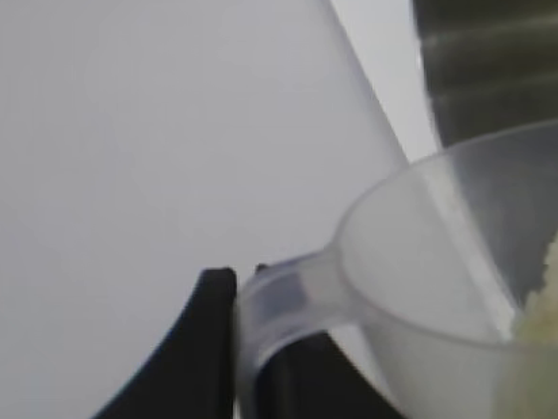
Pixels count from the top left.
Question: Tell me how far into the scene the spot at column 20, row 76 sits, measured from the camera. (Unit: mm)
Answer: Approx. 503 mm

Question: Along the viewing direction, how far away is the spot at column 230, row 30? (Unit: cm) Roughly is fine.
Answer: Approx. 56 cm

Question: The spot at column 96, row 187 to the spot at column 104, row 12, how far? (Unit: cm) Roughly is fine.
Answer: Approx. 16 cm

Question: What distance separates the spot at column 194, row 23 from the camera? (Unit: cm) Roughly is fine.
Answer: Approx. 56 cm

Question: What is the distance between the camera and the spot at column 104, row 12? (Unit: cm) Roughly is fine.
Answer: Approx. 54 cm

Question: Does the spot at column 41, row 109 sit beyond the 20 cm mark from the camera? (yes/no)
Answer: Yes

